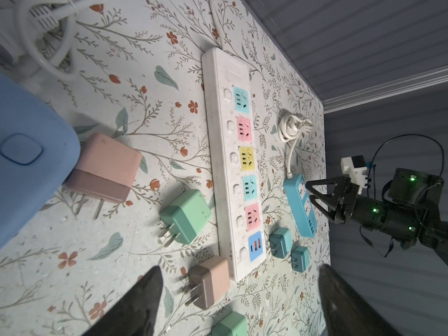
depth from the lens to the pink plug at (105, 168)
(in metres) Roughly 0.159 m.
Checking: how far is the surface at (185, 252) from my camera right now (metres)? Roughly 0.234 m.
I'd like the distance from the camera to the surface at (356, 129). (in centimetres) Roughly 69.6 cm.
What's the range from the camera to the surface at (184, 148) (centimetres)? Roughly 24.6 cm.
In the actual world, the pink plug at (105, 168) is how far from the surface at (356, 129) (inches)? Roughly 32.6 in.
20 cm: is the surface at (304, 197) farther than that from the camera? Yes.
